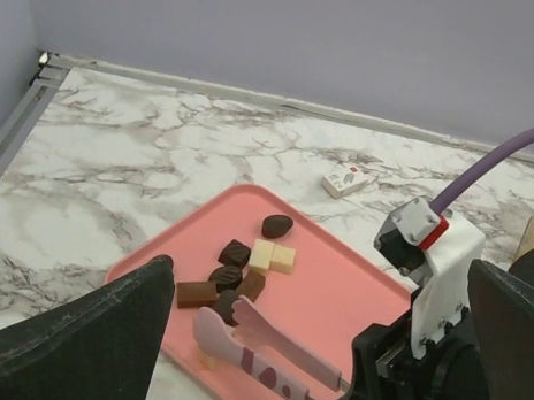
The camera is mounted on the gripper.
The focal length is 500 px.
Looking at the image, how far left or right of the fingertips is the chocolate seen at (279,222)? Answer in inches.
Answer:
The lateral shift required before the jaws line up with the chocolate seen at (279,222) is 2.4 in left.
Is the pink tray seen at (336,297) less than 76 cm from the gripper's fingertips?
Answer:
Yes.
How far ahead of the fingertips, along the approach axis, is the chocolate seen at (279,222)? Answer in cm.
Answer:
Moving straight along its axis, the tool tip reaches the level of the chocolate seen at (279,222) after 26.3 cm.
